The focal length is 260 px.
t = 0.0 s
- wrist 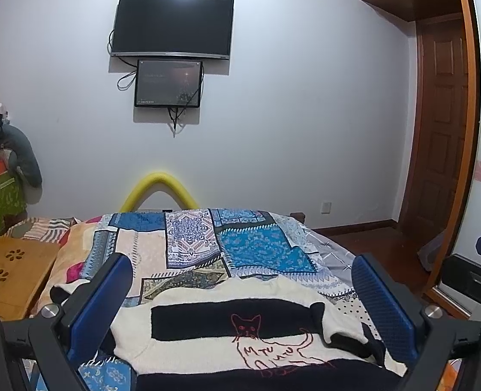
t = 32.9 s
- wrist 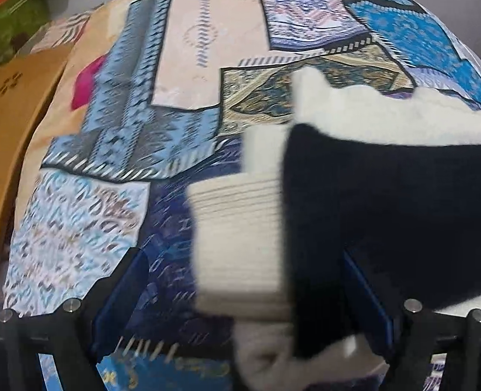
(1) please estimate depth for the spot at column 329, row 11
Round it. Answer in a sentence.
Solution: Relative to the camera, the spot at column 329, row 11 sits at a depth of 0.4 m.
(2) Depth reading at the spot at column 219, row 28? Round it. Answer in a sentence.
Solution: The picture puts the spot at column 219, row 28 at a depth of 0.4 m.
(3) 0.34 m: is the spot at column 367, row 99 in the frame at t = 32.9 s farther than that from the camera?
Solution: No.
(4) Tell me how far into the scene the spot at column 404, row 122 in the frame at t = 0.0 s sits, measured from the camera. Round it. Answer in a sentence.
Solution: Relative to the camera, the spot at column 404, row 122 in the frame at t = 0.0 s sits at a depth of 2.1 m.
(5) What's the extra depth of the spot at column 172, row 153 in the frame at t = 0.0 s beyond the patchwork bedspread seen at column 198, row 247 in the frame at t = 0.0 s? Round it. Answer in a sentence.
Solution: Along the optical axis, the spot at column 172, row 153 in the frame at t = 0.0 s is offset behind the patchwork bedspread seen at column 198, row 247 in the frame at t = 0.0 s by 0.8 m.
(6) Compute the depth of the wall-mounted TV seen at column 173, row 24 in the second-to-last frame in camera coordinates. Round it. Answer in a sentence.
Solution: The wall-mounted TV seen at column 173, row 24 in the second-to-last frame is at a depth of 1.3 m.
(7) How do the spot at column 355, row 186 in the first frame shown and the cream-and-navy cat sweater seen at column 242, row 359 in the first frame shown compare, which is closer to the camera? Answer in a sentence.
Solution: Depth-wise, of the spot at column 355, row 186 in the first frame shown and the cream-and-navy cat sweater seen at column 242, row 359 in the first frame shown, the nearer is the cream-and-navy cat sweater seen at column 242, row 359 in the first frame shown.
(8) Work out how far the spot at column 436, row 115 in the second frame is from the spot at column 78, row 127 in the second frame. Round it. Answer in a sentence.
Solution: As the crow flies, the spot at column 436, row 115 in the second frame to the spot at column 78, row 127 in the second frame is 0.4 m.
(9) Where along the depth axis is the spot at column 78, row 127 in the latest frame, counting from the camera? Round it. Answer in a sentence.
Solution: The distance between the lens and the spot at column 78, row 127 in the latest frame is 0.3 m.
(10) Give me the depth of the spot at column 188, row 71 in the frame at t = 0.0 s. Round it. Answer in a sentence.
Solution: Along the camera's viewing axis, the spot at column 188, row 71 in the frame at t = 0.0 s is 1.4 m out.
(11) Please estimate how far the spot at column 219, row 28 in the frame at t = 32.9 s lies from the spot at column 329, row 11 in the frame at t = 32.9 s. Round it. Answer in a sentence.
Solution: The segment joining the spot at column 219, row 28 in the frame at t = 32.9 s and the spot at column 329, row 11 in the frame at t = 32.9 s has a length of 0.2 m.
